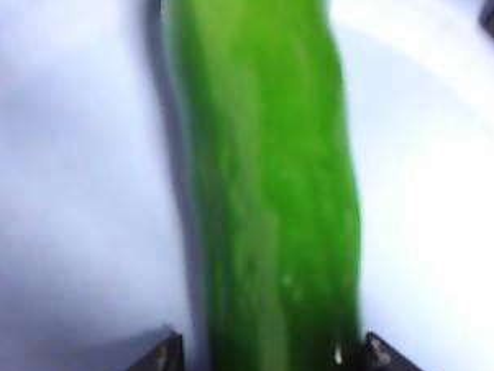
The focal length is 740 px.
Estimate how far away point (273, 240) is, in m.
0.126
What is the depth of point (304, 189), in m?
0.128
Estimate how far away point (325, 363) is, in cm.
12.5
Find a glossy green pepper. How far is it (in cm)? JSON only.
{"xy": [251, 53], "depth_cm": 13.0}
